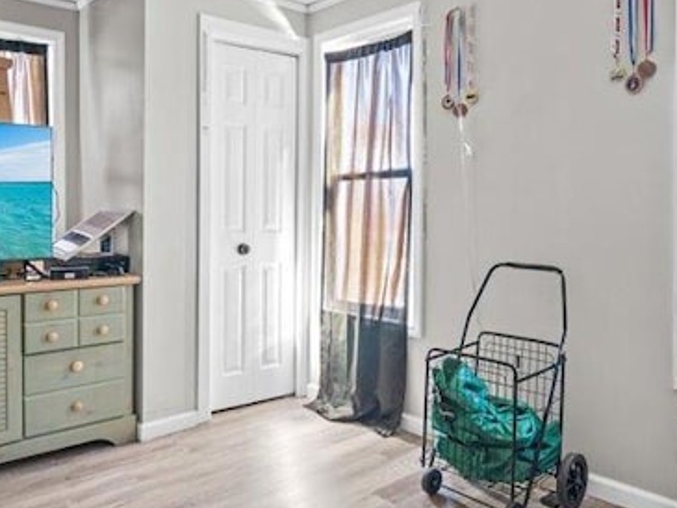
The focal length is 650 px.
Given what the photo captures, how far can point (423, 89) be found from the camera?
136 inches

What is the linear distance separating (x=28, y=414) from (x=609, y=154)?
9.54 ft

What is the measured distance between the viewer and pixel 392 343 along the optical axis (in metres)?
3.68

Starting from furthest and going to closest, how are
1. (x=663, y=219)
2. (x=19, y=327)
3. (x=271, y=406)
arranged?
(x=271, y=406)
(x=19, y=327)
(x=663, y=219)

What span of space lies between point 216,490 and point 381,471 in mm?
774

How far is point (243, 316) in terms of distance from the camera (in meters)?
4.01

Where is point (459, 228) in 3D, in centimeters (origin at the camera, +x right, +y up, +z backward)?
(62, 13, -333)

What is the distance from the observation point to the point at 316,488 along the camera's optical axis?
2928 mm

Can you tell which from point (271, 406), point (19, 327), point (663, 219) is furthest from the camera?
point (271, 406)

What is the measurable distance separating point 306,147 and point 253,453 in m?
1.91

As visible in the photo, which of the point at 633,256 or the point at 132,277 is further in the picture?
the point at 132,277

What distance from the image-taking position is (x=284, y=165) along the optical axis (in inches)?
162

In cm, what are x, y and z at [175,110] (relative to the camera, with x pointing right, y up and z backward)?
(-90, 80, -358)

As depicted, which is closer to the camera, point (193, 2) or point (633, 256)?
point (633, 256)

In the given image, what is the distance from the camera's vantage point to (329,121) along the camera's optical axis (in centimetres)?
404

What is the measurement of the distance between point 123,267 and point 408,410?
177 cm

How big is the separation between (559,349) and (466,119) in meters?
1.22

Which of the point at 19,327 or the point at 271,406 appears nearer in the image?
the point at 19,327

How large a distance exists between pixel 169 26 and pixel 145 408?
6.83 ft

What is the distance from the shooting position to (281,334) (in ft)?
13.7

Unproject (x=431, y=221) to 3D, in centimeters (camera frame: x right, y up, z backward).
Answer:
(49, 17, -347)

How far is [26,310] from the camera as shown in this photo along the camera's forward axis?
3111mm

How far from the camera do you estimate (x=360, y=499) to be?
282 centimetres
